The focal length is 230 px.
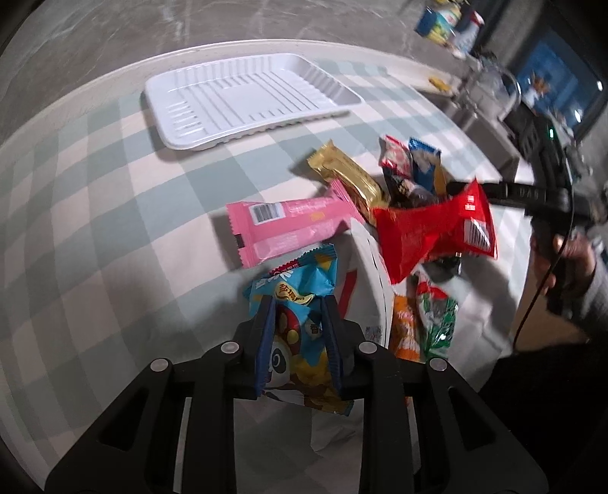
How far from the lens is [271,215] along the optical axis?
16.7 centimetres

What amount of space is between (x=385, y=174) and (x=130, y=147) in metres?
0.28

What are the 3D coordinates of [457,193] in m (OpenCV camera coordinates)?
(0.171, -0.053, 0.206)

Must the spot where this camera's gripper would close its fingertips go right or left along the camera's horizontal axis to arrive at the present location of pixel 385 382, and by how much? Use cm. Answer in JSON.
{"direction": "right", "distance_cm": 2.6}

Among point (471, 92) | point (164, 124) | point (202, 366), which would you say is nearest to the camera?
point (202, 366)

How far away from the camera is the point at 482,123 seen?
2.539 feet

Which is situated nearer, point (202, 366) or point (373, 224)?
point (202, 366)

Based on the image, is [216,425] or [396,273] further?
[396,273]

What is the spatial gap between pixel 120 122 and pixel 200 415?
34.4 centimetres

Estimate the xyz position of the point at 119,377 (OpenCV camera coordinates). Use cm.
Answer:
(-13.2, 10.0, 11.5)

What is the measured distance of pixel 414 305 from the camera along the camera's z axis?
7.43 inches

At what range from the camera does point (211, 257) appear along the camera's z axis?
17.6 cm

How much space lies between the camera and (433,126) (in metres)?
0.40

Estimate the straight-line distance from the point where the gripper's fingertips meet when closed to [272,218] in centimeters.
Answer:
6.6

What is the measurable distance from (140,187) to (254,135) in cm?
13.8

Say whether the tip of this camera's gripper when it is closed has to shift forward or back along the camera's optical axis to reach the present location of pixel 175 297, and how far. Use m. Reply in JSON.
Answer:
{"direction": "forward", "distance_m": 0.024}

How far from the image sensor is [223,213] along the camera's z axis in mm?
195

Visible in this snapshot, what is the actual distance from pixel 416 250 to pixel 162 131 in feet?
0.86

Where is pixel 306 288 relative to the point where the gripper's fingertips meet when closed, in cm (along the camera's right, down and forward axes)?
(0.5, -1.0, -0.6)

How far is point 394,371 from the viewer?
61 mm

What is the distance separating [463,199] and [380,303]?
11.2cm

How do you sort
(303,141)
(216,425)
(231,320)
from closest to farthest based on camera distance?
(216,425)
(231,320)
(303,141)

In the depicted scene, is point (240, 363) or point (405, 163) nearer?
point (240, 363)

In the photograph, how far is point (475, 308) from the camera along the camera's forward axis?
212 mm

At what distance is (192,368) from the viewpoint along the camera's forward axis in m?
0.07

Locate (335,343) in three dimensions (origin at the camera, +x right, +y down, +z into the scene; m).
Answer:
(0.014, 0.037, 0.080)

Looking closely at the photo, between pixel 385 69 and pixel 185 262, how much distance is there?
68.6 centimetres
